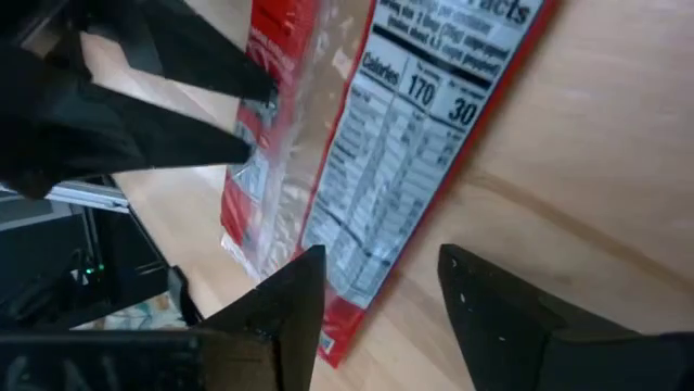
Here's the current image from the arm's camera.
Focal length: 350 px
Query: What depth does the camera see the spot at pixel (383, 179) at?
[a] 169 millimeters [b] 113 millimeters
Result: b
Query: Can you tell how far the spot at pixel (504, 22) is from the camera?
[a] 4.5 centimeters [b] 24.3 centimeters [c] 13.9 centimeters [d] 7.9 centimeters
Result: d
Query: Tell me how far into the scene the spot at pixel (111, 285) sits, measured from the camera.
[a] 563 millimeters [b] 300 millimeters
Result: a
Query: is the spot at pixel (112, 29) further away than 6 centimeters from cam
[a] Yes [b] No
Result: a
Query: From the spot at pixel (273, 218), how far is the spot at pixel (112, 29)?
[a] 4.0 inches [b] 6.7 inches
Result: a
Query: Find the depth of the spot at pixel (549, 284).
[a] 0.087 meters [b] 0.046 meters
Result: a
